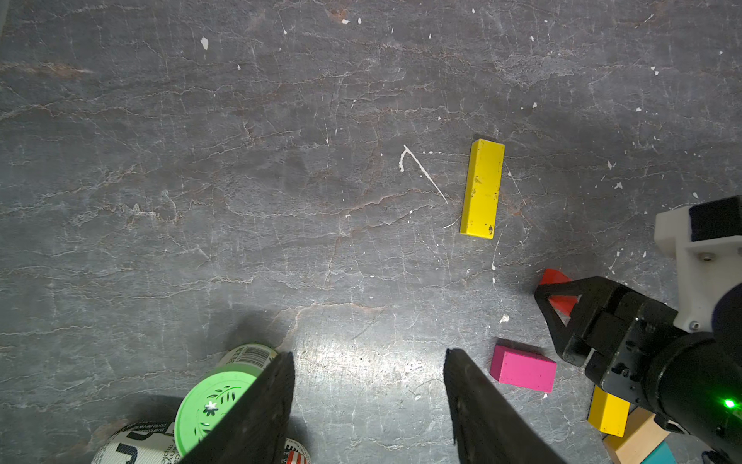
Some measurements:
the short pink block @ (524, 369) estimated length: 6.4 centimeters
the yellow block @ (488, 152) estimated length: 8.8 centimeters
lens-to-yellow block @ (488, 152) distance: 25.3 centimeters
the yellow block @ (488, 152) width estimate: 3.1 centimeters
the short pink block @ (524, 369) distance from viewpoint: 25.2 centimeters
